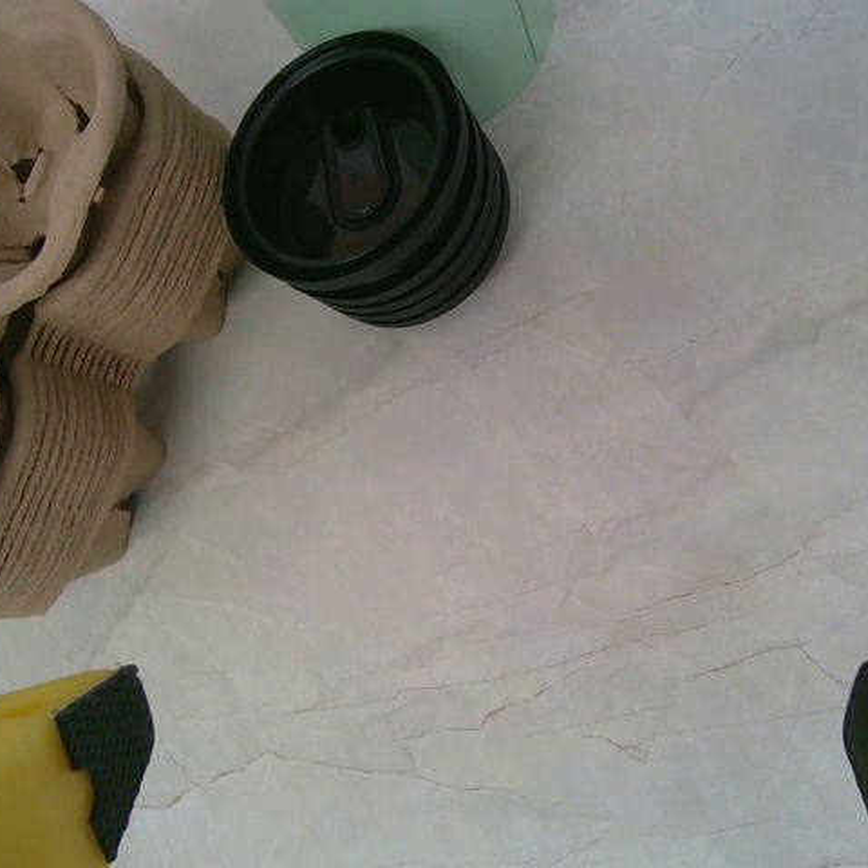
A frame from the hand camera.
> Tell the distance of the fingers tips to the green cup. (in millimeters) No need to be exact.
Approx. 255 mm.
